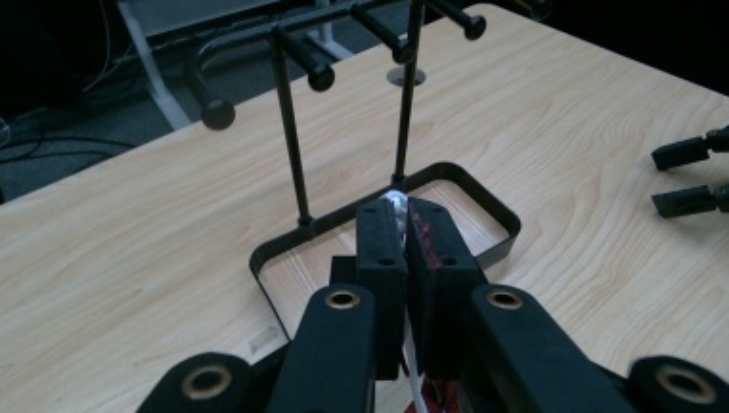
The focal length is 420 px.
the point at x=486, y=339 camera depth (millimeters):
65
the point at x=515, y=218 camera depth (millimeters):
332
the point at x=169, y=161 camera depth (millimeters):
425
the point at x=511, y=308 camera depth (millimeters):
69
the point at x=643, y=272 camera depth (millimeters):
330
the point at x=429, y=192 camera depth (millimeters):
380
the point at x=458, y=174 depth from viewpoint (millimeters):
377
